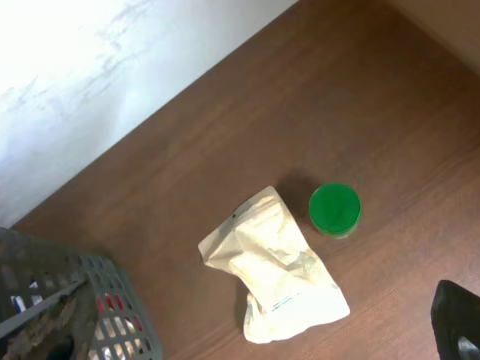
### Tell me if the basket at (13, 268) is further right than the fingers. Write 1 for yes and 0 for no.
0

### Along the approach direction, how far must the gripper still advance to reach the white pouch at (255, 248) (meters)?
0.314

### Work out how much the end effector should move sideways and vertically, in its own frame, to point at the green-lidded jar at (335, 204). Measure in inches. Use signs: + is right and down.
3.4, 5.2

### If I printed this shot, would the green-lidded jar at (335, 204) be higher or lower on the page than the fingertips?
higher

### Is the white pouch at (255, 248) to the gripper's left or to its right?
left

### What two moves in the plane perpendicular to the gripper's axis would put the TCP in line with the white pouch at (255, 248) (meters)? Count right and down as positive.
-0.019, 0.215

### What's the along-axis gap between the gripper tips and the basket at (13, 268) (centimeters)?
18.0

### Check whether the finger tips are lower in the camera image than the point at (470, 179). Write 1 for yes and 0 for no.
1

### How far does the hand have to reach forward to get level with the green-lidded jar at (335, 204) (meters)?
0.294

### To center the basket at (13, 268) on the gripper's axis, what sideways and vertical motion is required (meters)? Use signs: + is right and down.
-0.254, 0.142

